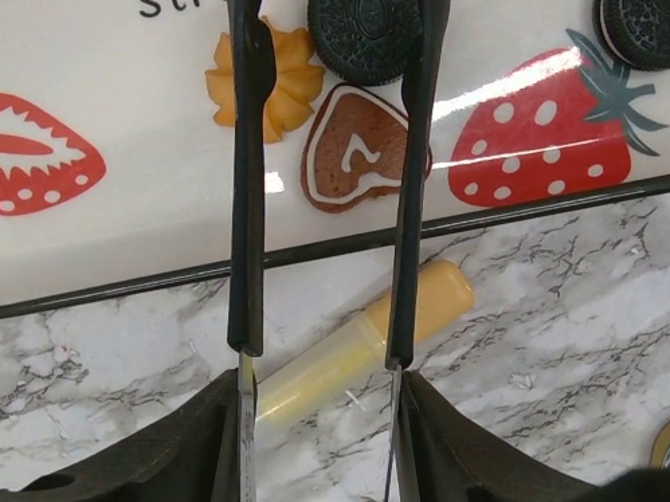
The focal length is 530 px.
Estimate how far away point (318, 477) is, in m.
0.246
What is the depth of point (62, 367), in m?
0.231
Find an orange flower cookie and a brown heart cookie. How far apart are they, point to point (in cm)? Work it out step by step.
Orange flower cookie: at (298, 79), depth ≈ 19.3 cm
Brown heart cookie: at (352, 161), depth ≈ 19.7 cm
Gap across the image ≈ 3.5 cm
Depth gap = 19.7 − 19.3 = 0.4 cm
Straight-line distance = √(gap across the image² + depth gap²) = √(3.5² + 0.4²) = 3.5 cm
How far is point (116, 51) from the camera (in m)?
0.196
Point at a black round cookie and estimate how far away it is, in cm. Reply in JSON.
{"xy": [657, 27], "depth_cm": 18.6}
